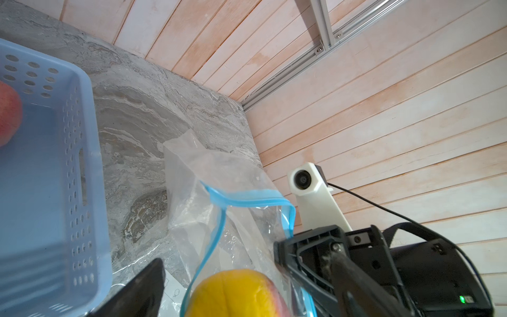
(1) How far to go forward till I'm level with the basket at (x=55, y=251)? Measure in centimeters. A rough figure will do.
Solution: 8 centimeters
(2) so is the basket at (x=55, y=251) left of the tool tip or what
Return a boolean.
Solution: true
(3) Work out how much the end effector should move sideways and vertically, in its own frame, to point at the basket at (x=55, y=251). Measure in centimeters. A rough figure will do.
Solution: left 22 centimeters and down 9 centimeters
